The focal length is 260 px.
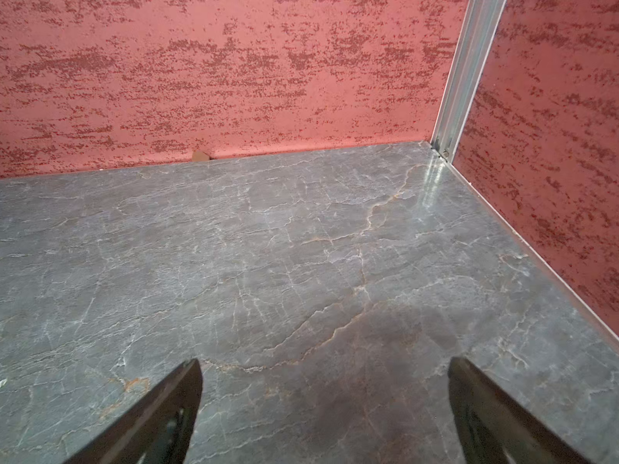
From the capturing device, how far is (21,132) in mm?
386

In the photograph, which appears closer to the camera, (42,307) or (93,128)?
(42,307)

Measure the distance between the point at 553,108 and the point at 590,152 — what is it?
0.203 ft

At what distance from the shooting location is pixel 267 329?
0.696 feet

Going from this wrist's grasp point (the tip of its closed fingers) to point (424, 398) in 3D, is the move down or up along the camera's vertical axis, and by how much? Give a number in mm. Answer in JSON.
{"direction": "down", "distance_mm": 54}

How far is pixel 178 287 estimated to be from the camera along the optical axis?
245 mm

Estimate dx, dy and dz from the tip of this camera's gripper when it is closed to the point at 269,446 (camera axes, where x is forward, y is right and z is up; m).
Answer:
(0.066, -0.033, -0.072)

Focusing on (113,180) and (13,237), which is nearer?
(13,237)

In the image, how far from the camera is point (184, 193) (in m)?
0.346

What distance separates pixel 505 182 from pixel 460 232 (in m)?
0.147

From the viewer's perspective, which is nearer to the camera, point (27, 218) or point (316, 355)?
point (316, 355)

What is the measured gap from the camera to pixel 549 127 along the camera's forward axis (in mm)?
280

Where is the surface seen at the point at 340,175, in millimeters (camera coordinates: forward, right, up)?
(361, 44, 74)

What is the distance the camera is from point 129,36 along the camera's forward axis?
0.329 meters

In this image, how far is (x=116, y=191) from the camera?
1.167ft

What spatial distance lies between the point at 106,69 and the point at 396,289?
438mm

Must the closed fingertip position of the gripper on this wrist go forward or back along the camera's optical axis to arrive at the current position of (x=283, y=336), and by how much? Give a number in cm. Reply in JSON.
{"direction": "forward", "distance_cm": 11.3}

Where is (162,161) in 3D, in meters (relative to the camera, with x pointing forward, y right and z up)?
(0.437, -0.240, 0.109)

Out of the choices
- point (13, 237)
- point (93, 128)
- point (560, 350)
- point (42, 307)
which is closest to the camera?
point (560, 350)

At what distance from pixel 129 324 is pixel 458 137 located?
1.643ft

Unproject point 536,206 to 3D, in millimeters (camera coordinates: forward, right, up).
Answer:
(306, 278, 29)

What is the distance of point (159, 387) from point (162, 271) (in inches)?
8.10

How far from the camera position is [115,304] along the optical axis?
0.237m

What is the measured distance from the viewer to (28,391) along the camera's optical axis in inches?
7.52

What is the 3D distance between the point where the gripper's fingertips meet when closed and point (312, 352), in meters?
0.108

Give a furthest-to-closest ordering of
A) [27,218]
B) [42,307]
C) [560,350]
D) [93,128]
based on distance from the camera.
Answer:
[93,128] > [27,218] > [42,307] > [560,350]

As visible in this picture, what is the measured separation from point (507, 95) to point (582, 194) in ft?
0.500
